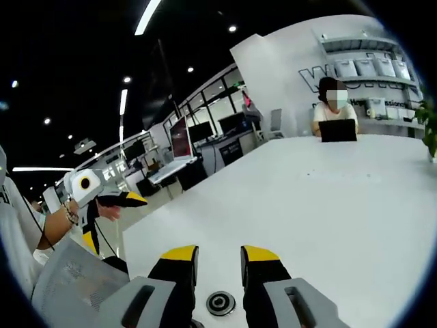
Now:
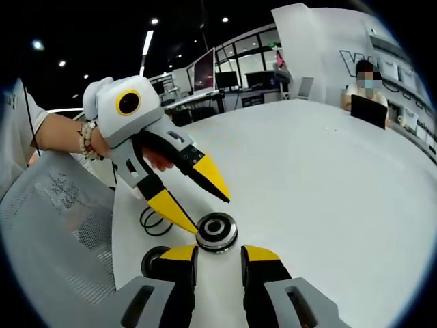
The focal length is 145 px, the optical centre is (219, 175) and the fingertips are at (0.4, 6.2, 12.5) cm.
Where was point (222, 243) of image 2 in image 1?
[225, 311]
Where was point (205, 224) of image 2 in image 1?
[212, 300]
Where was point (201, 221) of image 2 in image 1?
[209, 298]
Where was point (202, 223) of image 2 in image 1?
[210, 299]
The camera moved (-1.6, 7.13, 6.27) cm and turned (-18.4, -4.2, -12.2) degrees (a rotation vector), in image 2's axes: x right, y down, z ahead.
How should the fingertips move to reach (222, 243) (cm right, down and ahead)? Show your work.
Match in image 1: (225, 311)
Lens distortion: too large to triangulate
Estimated depth: about 11.9 cm
Right of the camera: about 0.2 cm
Down from the camera: about 6.1 cm
Offset = (right, down, depth) - fingertips = (0.2, 6.1, 11.9) - (0.4, 6.2, 12.5) = (-0.2, -0.1, -0.6) cm
Between the fingers? yes
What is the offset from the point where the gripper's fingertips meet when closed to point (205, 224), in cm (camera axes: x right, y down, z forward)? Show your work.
Match in image 1: (212, 300)
Lens distortion: too large to triangulate
Estimated depth: about 13.6 cm
Right of the camera: about -1.4 cm
Down from the camera: about 4.8 cm
Offset = (right, down, depth) - fingertips = (-1.4, 4.8, 13.6) - (0.4, 6.2, 12.5) = (-1.8, -1.4, 1.1) cm
Between the fingers? maybe
